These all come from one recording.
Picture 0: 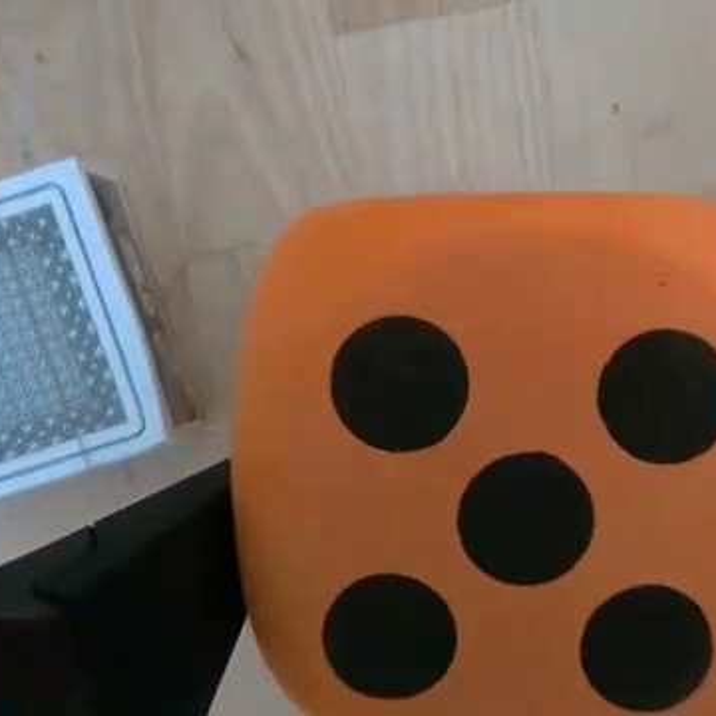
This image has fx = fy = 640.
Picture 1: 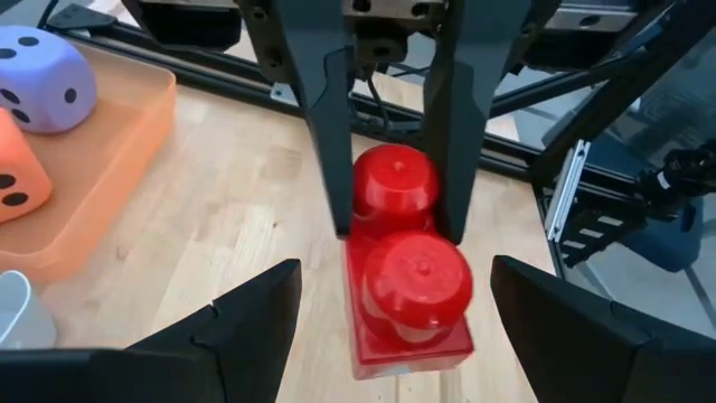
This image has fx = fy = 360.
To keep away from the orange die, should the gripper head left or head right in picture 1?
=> right
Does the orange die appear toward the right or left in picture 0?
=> right
